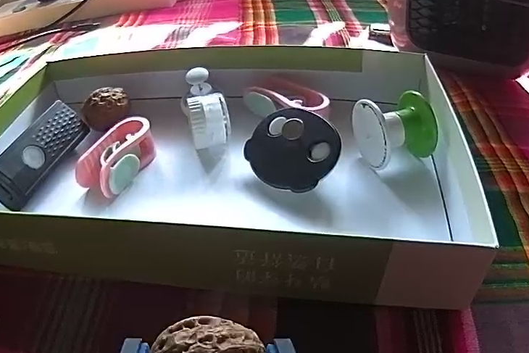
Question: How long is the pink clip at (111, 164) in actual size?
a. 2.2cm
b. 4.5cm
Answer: b

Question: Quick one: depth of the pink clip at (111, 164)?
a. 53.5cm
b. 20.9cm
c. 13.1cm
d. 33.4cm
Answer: b

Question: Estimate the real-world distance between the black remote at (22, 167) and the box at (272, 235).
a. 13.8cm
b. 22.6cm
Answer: a

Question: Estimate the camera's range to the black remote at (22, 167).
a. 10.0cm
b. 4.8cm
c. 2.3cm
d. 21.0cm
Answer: d

